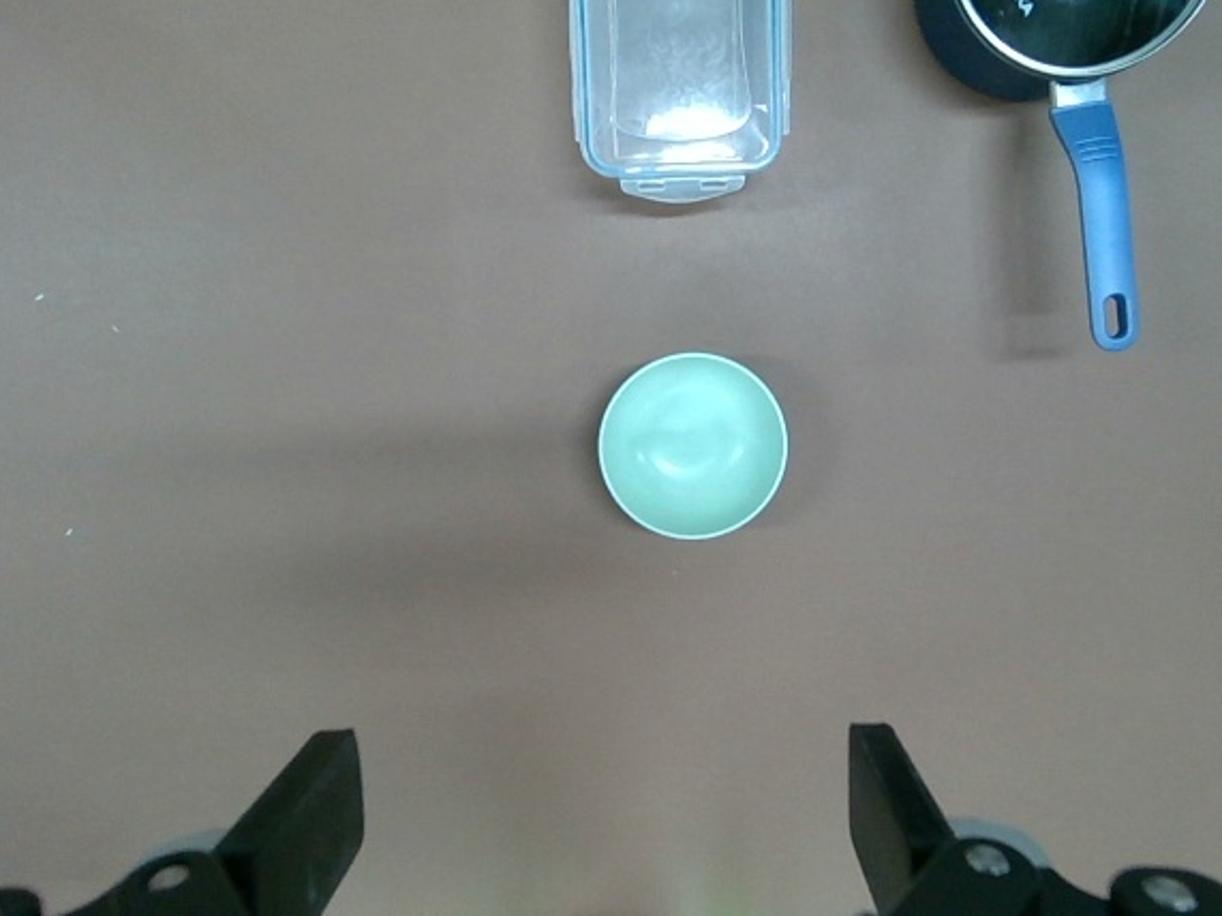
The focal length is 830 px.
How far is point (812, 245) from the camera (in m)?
0.627
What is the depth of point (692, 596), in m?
0.664
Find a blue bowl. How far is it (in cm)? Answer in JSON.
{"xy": [694, 435], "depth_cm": 64.4}
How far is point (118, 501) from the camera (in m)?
0.649
